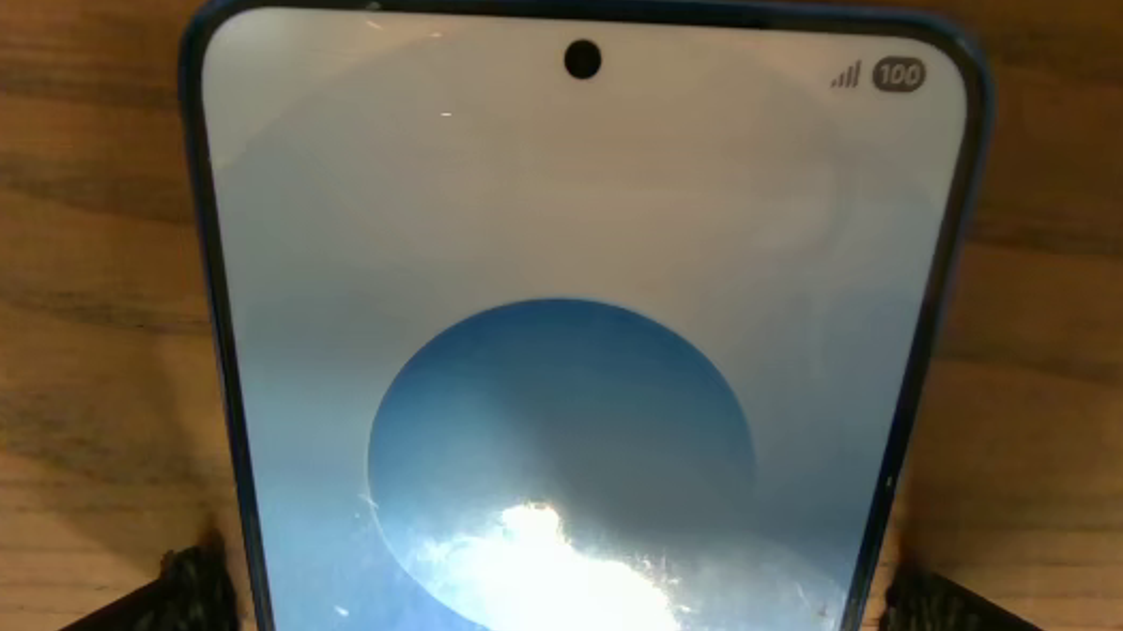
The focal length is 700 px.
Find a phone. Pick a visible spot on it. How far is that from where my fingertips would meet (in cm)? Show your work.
Where the fingertips would meet: pixel (552, 613), depth ~ 9.5 cm
Phone: pixel (580, 212), depth ~ 7.0 cm
Forward = object depth - fingertip depth = 7.0 - 9.5 = -2.5 cm
Right of the fingertips ~ 0.3 cm
Down from the fingertips ~ -4.9 cm
Total distance = sqrt(forward**2 + right**2 + down**2) = sqrt((-2.5)**2 + 0.3**2 + (-4.9)**2) = 5.5 cm
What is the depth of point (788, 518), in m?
0.083
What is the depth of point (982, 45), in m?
0.068
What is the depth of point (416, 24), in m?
0.064
